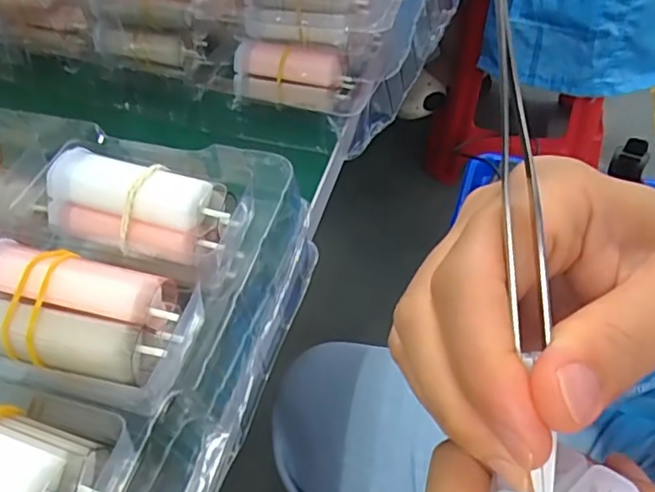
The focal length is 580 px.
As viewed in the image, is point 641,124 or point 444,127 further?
point 641,124

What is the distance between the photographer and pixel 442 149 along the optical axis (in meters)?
1.437

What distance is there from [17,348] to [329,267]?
3.452 ft

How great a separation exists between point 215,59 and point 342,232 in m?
0.896

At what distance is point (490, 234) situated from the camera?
13.5 centimetres

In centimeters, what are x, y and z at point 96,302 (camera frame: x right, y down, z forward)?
(-7.3, 1.8, 18.2)

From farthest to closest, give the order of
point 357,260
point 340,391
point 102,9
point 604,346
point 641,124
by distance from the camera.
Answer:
point 641,124 > point 357,260 > point 340,391 > point 102,9 > point 604,346

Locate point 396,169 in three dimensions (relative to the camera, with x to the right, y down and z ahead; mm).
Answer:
(164, -181, 1363)

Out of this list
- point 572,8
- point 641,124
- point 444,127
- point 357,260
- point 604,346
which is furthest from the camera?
point 641,124

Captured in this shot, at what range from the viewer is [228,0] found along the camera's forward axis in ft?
1.077

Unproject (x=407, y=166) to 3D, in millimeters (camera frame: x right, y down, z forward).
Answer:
(194, -190, 1388)

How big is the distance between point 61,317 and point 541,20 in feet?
3.591

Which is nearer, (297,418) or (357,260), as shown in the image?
(297,418)

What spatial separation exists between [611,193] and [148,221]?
0.506ft

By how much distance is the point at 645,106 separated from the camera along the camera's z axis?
1551 millimetres

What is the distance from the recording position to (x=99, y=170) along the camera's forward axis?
0.726ft

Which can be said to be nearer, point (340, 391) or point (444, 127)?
point (340, 391)

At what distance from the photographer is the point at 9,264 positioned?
7.29 inches

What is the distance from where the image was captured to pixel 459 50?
1284mm

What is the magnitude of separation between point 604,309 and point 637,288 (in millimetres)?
11

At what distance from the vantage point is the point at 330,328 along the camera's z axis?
47.80 inches

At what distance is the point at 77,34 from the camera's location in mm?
385

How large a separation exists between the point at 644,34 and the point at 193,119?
1.002 meters
